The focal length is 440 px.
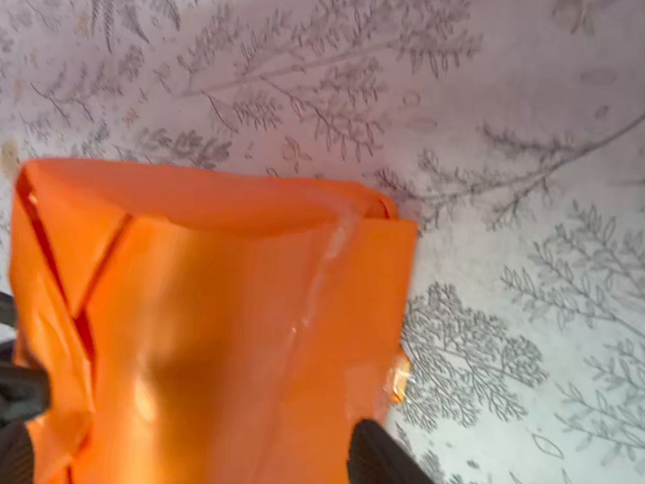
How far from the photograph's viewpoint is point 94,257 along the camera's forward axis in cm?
11.0

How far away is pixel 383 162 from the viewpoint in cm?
21.5

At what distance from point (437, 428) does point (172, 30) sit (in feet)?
0.815

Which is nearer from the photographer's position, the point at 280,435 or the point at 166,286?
the point at 166,286

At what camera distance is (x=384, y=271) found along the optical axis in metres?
0.192

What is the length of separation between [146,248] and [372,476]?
65 millimetres

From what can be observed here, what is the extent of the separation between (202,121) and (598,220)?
7.41 inches

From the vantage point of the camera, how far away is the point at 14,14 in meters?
0.351

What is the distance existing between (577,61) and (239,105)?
0.482 ft

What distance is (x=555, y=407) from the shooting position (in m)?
0.198

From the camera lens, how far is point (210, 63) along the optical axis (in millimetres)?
253

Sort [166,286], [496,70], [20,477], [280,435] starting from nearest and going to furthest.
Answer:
[20,477], [166,286], [280,435], [496,70]

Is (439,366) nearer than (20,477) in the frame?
No

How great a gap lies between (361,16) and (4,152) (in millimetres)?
375

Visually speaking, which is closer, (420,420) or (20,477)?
(20,477)

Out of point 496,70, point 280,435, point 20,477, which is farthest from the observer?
point 496,70

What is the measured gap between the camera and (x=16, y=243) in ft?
0.428

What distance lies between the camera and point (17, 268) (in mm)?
130

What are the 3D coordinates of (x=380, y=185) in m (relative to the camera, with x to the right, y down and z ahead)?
(0.024, -0.025, 0.217)

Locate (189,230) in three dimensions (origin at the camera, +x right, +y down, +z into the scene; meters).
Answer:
(-0.032, -0.003, 0.104)

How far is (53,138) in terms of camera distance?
33.6cm

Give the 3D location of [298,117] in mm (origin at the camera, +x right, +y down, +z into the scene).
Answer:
(-14, -61, 232)

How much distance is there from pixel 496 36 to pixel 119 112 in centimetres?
23.4
